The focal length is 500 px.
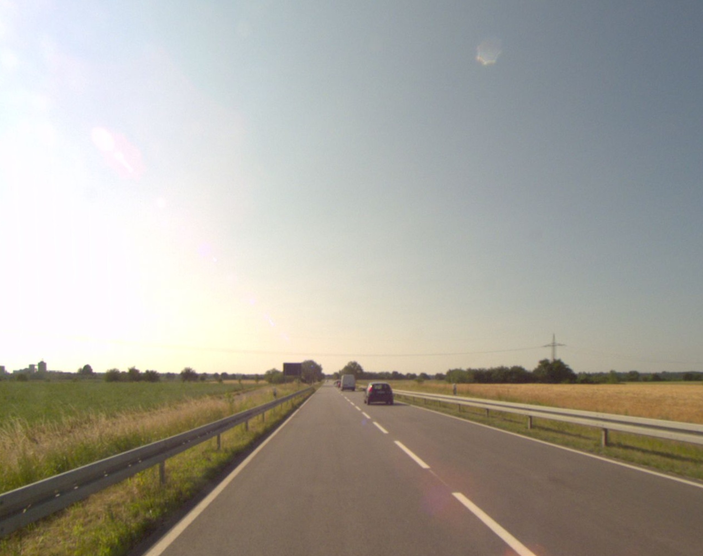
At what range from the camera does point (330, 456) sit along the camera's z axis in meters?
10.7

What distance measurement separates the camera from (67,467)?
7678 millimetres

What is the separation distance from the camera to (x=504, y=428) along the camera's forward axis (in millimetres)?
15029

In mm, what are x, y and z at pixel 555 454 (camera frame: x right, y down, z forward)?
(4290, 3655, 10211)

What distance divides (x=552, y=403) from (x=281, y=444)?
22891 mm

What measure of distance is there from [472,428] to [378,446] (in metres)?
4.95

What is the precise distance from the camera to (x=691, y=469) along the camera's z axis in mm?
8097

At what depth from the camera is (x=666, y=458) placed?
30.2 feet

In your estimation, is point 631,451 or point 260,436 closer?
point 631,451

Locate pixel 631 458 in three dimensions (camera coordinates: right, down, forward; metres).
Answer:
(5.47, 3.47, 9.53)

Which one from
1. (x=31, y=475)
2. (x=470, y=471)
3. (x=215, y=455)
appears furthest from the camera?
(x=215, y=455)

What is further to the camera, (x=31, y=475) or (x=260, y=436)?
(x=260, y=436)

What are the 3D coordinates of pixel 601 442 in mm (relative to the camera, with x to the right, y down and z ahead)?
(6375, 4131, 12500)

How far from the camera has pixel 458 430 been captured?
15.4m

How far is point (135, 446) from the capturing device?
33.6ft

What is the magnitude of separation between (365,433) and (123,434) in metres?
7.19

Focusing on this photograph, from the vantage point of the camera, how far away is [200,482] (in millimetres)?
7756

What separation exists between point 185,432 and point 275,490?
7624 millimetres

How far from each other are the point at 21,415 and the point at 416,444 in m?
21.6

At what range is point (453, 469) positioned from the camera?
880cm

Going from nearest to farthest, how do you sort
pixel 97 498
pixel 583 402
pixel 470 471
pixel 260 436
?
pixel 97 498
pixel 470 471
pixel 260 436
pixel 583 402

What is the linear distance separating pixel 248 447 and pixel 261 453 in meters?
1.06

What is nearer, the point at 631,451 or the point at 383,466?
the point at 383,466
